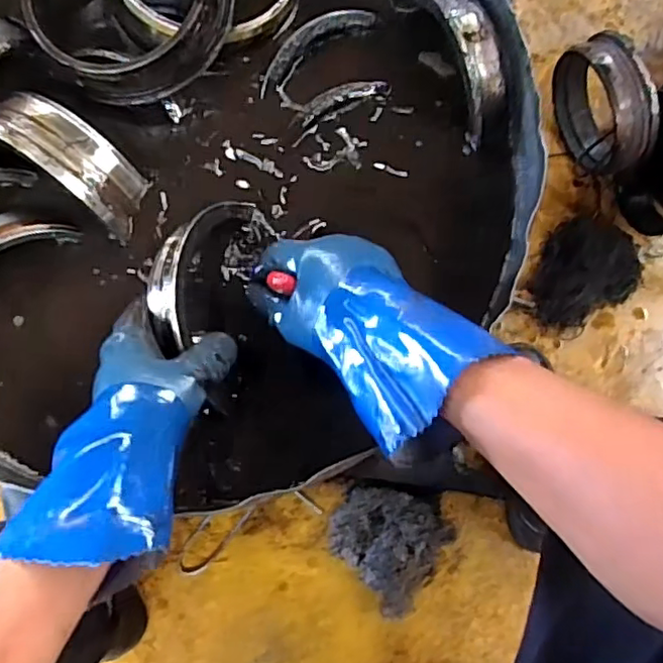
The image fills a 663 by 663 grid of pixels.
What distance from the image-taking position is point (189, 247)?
45.8cm

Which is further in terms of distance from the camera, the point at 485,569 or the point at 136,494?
the point at 485,569

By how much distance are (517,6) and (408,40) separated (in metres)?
0.530

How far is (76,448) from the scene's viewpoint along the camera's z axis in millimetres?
364

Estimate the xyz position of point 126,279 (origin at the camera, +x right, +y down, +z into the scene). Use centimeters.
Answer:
(-17.6, -4.5, 52.6)

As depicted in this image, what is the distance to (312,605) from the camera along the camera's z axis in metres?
0.806

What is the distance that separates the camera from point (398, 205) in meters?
0.543

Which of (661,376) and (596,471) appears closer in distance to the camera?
(596,471)

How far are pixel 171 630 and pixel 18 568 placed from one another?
0.549 m

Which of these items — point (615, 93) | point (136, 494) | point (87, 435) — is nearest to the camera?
point (136, 494)

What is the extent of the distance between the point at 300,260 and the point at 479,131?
22.1cm

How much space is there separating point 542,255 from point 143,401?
2.285ft

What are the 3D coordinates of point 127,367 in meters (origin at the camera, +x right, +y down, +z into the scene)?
(-0.138, 0.025, 0.415)

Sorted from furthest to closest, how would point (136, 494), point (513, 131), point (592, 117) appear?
point (592, 117), point (513, 131), point (136, 494)

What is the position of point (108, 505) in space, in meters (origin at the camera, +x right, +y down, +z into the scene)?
(-0.122, 0.095, 0.334)

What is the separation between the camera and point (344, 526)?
807 mm

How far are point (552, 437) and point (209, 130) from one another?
1.332 ft

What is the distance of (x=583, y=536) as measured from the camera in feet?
1.027

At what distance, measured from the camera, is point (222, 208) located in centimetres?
50.0

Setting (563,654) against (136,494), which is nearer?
(136,494)

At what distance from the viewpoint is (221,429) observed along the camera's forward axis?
0.508 m

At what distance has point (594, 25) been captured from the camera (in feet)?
3.170
